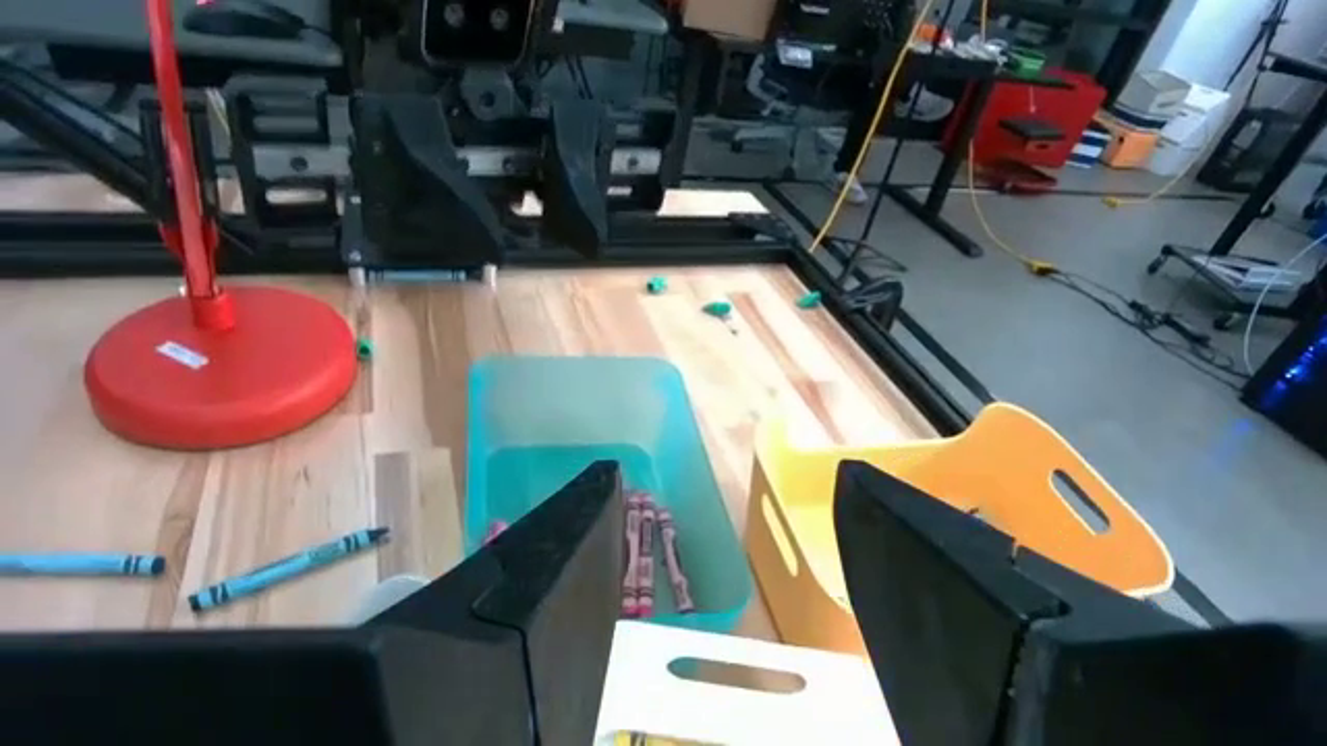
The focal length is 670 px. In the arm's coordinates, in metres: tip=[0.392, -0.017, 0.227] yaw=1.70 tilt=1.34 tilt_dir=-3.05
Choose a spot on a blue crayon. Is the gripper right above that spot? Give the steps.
Blue crayon: at (274, 572)
Where the gripper would land: below the image
Error right in the image ≈ -0.181 m
Error up in the image ≈ 0.139 m
Image right, in the arm's axes = (cos(yaw), sin(yaw)) = (cos(1.70), sin(1.70)) = (-0.129, 0.992)
Image up, in the arm's axes = (-sin(yaw), cos(yaw)) = (-0.992, -0.129)
Move = error right * image right + error up * image up = -0.181 * (-0.129, 0.992) + 0.139 * (-0.992, -0.129) = (-0.115, -0.197) m
Goal = tip + move = (0.392, -0.017) + (-0.115, -0.197) = (0.277, -0.214) m
Length of the move = sqrt((-0.115)^2 + (-0.197)^2) = 0.228 m
Lined up (within 0.02 m)? 0.228 >= 0.02, so no
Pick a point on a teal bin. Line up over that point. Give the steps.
Teal bin: at (569, 413)
Where the gripper would land: below the image
Error right in the image ≈ -0.051 m
Error up in the image ≈ 0.261 m
Image right, in the arm's axes = (cos(yaw), sin(yaw)) = (cos(1.70), sin(1.70)) = (-0.129, 0.992)
Image up, in the arm's axes = (-sin(yaw), cos(yaw)) = (-0.992, -0.129)
Move = error right * image right + error up * image up = -0.051 * (-0.129, 0.992) + 0.261 * (-0.992, -0.129) = (-0.252, -0.084) m
Goal = tip + move = (0.392, -0.017) + (-0.252, -0.084) = (0.140, -0.101) m
Length of the move = sqrt((-0.252)^2 + (-0.084)^2) = 0.266 m
Already lined up (within 0.02 m)? 0.266 >= 0.02, so no
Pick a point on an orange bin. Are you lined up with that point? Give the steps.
Orange bin: at (992, 469)
Where the gripper would land: below the image
Error right in the image ≈ 0.227 m
Error up in the image ≈ 0.247 m
Image right, in the arm's axes = (cos(yaw), sin(yaw)) = (cos(1.70), sin(1.70)) = (-0.129, 0.992)
Image up, in the arm's axes = (-sin(yaw), cos(yaw)) = (-0.992, -0.129)
Move = error right * image right + error up * image up = 0.227 * (-0.129, 0.992) + 0.247 * (-0.992, -0.129) = (-0.274, 0.193) m
Goal = tip + move = (0.392, -0.017) + (-0.274, 0.193) = (0.118, 0.176) m
Length of the move = sqrt((-0.274)^2 + 0.193^2) = 0.335 m
Lined up (within 0.02 m)? 0.335 >= 0.02, so no
